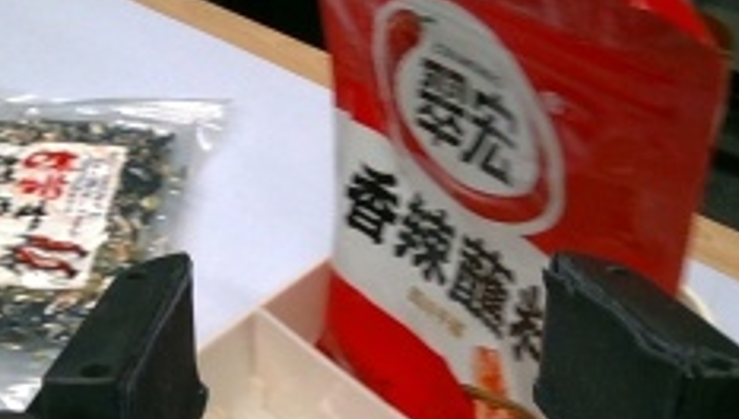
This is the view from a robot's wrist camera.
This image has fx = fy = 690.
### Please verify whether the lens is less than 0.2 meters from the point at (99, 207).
No

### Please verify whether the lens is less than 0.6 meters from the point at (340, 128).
Yes

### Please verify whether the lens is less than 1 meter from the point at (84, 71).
Yes

